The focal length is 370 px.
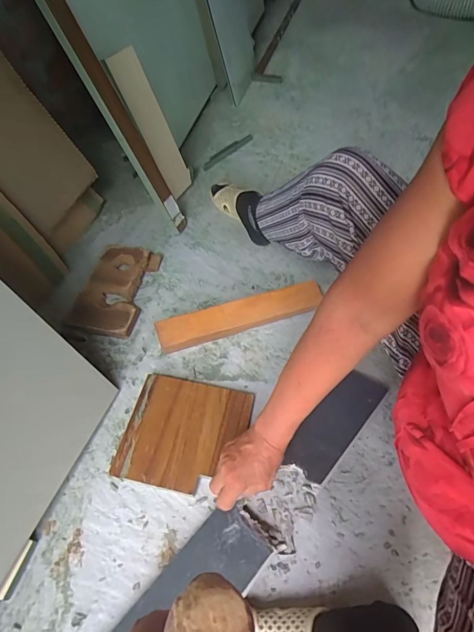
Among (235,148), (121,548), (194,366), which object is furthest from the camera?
(235,148)

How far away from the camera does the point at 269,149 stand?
1.062 meters

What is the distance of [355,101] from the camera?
148.5 cm

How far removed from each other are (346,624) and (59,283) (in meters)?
0.737

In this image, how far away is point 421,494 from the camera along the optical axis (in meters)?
0.301

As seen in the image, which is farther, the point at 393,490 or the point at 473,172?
the point at 393,490

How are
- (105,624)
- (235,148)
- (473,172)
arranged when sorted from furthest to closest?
(235,148)
(105,624)
(473,172)

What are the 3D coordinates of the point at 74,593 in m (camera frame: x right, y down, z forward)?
(-0.208, 0.357, 0.480)

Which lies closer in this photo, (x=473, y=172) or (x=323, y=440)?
(x=473, y=172)

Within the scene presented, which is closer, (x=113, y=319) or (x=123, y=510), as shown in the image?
(x=123, y=510)

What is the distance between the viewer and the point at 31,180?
857mm

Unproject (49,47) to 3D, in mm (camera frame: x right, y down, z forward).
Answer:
(-376, -537, 748)

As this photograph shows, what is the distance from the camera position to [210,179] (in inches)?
39.78

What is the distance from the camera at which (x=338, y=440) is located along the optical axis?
21.66 inches

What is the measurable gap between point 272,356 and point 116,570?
393mm

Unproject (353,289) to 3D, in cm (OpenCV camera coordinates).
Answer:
(10.2, -2.4, 32.8)

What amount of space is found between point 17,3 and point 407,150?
1.002 metres

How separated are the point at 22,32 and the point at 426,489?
1000 mm

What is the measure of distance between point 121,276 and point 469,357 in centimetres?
69.4

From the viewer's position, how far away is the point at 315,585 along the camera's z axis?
18.98 inches

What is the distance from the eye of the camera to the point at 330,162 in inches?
18.11

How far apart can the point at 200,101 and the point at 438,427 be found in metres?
1.478

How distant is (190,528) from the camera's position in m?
0.521
